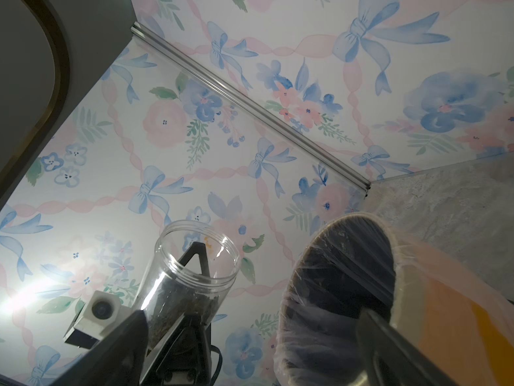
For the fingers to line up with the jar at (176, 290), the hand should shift eight centimetres left.
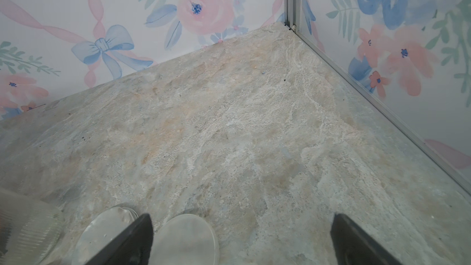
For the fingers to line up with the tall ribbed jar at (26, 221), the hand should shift twenty-eight centimetres left.
